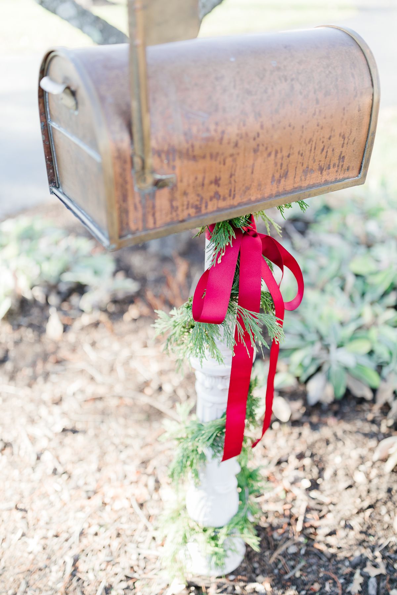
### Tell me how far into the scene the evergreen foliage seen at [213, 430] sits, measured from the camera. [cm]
Approximately 136.5 cm.

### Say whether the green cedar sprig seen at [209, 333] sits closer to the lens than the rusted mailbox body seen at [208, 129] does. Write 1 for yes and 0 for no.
0

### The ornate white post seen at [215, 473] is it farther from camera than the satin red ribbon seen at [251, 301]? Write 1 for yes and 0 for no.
1

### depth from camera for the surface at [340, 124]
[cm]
I'd estimate 104.5 cm.

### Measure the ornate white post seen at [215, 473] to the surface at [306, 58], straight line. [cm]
Straight line: 83.8 cm.

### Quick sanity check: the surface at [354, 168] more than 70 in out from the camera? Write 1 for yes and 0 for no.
0

